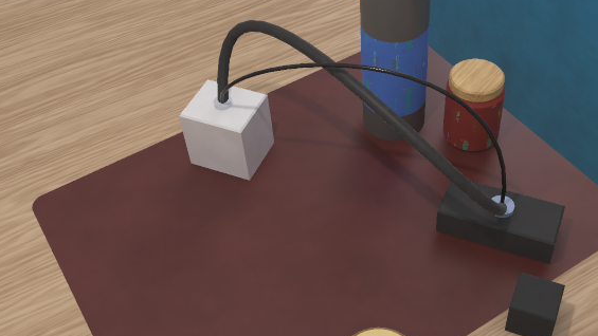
spatial distance the bottle at pixel (395, 21) to the jar at pixel (481, 96) ... 0.13 metres
the cube at pixel (535, 308) range from camera ... 0.71 metres
measured depth of the surface at (194, 103) ... 0.88 metres
camera-nearest of the surface at (580, 110) and the surface at (448, 106) ... the surface at (448, 106)
the jar at pixel (481, 96) range from camera ... 0.84 metres
the bottle at pixel (395, 21) distance to camera ... 0.80 metres
